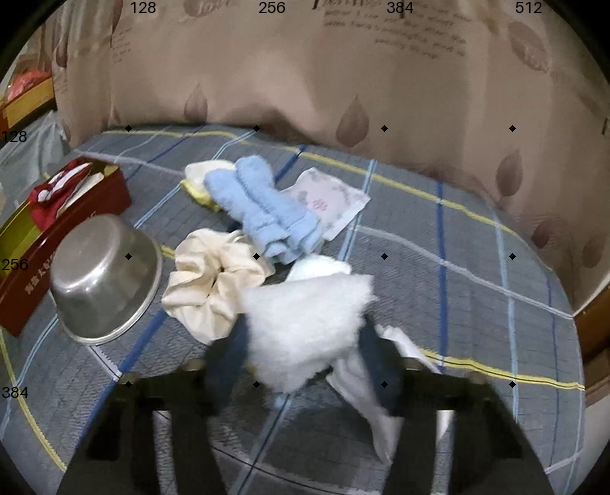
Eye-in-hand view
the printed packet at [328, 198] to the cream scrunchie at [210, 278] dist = 5.9 inches.
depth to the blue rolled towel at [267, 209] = 6.6 inches.
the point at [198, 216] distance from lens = 8.6 inches.
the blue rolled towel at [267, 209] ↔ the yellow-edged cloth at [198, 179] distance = 4.6 inches.
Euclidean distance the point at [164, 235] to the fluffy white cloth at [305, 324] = 6.9 inches.
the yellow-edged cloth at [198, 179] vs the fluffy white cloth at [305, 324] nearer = The fluffy white cloth.
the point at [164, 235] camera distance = 7.8 inches.
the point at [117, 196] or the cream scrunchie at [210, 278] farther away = The point at [117, 196].
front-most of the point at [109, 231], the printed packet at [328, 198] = The point at [109, 231].
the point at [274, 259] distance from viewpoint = 6.6 inches.
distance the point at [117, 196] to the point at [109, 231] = 4.0 inches.
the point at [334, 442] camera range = 4.1 inches.
